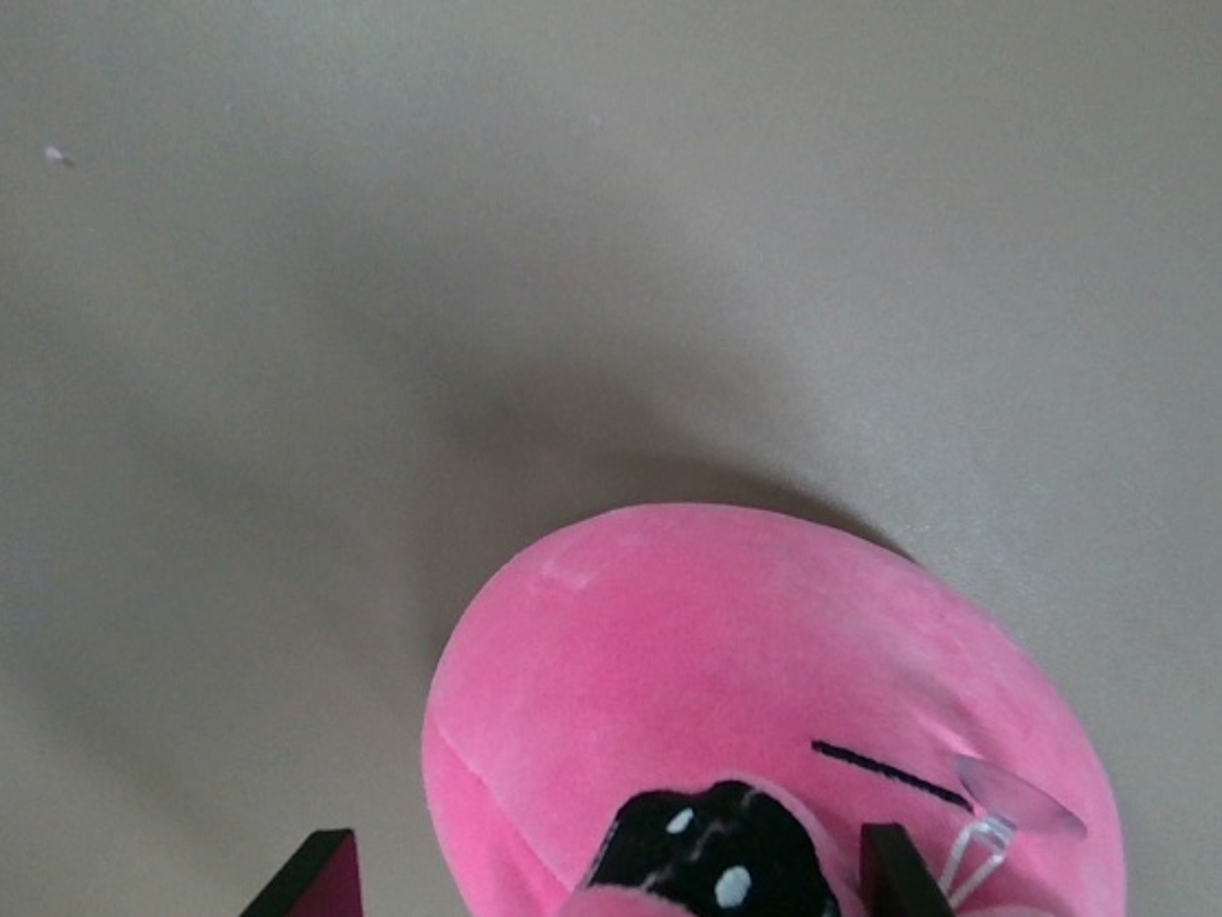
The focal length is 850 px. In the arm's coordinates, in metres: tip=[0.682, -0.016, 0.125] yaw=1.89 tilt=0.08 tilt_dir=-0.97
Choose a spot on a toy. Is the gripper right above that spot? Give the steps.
Toy: at (706, 660)
Where the gripper would land: (610, 841)
Offset right in the image ≈ 0.018 m
Offset up in the image ≈ 0.019 m
Image right, in the arm's axes = (cos(yaw), sin(yaw)) = (cos(1.89), sin(1.89)) = (-0.314, 0.949)
Image up, in the arm's axes = (-sin(yaw), cos(yaw)) = (-0.949, -0.314)
Move = offset right * image right + offset up * image up = 0.018 * (-0.314, 0.949) + 0.019 * (-0.949, -0.314) = (-0.024, 0.011) m
Target = tip + move = (0.682, -0.016) + (-0.024, 0.011) = (0.658, -0.005) m
Length of the move = sqrt((-0.024)^2 + 0.011^2) = 0.026 m
Lined up (within 0.02 m)? 0.026 >= 0.02, so no
